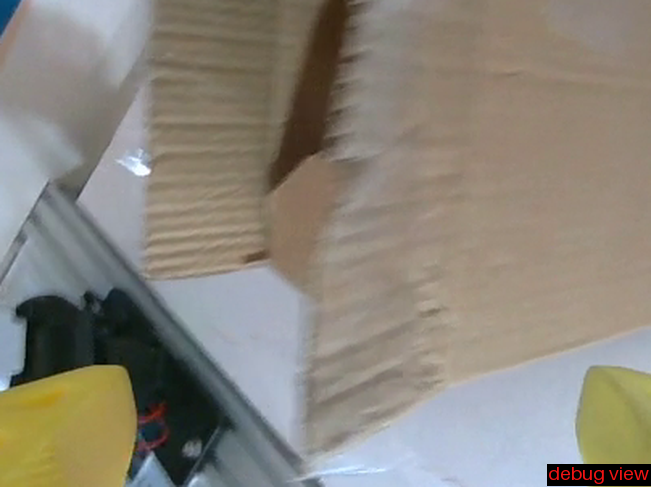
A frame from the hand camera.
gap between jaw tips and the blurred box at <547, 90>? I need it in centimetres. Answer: 13.9
